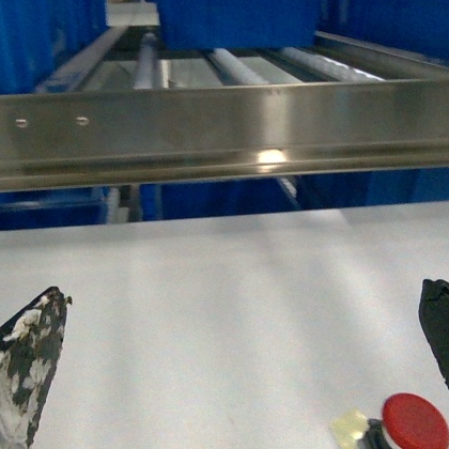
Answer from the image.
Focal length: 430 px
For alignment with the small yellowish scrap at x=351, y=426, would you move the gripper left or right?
Right
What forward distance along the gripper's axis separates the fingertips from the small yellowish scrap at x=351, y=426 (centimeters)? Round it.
12 cm
